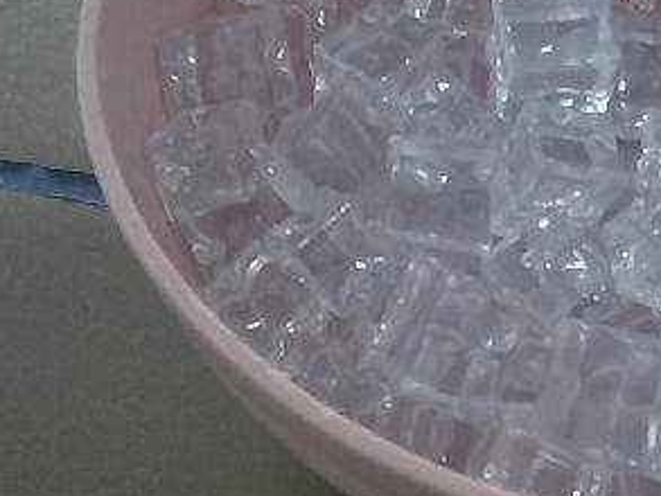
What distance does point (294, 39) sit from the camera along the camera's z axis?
23.4 centimetres

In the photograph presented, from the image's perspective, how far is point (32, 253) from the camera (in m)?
0.279

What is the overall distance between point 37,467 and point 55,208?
75 millimetres

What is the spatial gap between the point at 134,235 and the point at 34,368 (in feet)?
0.359

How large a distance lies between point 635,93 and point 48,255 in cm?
15.3

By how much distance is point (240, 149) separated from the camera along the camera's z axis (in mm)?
216

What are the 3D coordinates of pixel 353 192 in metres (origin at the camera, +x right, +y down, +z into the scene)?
(0.005, -0.011, 0.218)

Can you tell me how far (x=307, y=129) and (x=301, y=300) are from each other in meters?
0.040

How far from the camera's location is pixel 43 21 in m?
0.328

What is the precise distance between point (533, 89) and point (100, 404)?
4.95 inches

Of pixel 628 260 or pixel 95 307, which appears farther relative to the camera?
pixel 95 307

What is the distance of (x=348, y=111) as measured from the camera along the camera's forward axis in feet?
0.739

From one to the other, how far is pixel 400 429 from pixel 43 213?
0.447 feet

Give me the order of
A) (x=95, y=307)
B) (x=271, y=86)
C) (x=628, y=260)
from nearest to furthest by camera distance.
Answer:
(x=628, y=260), (x=271, y=86), (x=95, y=307)

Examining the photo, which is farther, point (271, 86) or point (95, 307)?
point (95, 307)

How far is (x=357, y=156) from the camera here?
0.223 meters

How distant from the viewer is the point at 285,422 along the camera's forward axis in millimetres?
161

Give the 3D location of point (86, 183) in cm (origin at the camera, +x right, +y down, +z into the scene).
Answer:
(-6.6, -1.7, 29.3)

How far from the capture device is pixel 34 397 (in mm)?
255

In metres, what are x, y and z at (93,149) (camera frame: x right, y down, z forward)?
(-0.038, -0.016, 0.173)

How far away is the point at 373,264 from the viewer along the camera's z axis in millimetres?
211

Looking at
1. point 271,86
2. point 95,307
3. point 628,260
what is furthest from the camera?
point 95,307
